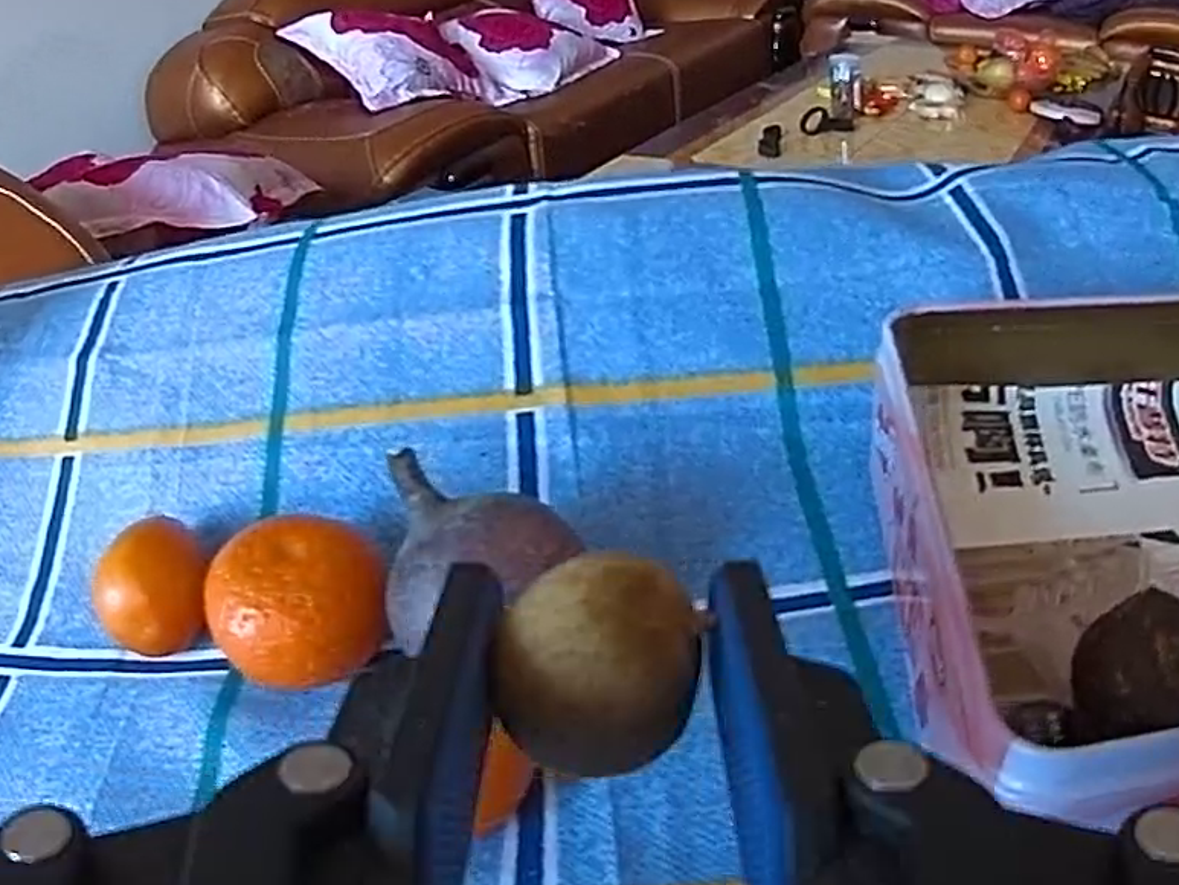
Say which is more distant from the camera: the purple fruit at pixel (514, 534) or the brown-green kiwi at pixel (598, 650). purple fruit
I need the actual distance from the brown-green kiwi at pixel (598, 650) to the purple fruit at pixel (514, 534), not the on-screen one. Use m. 0.097
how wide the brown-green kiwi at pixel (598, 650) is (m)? 0.024
